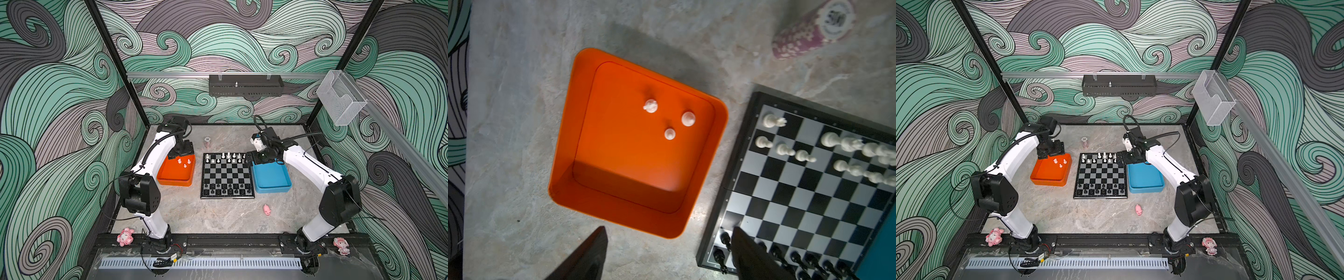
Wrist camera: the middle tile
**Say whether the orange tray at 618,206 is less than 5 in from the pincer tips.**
No

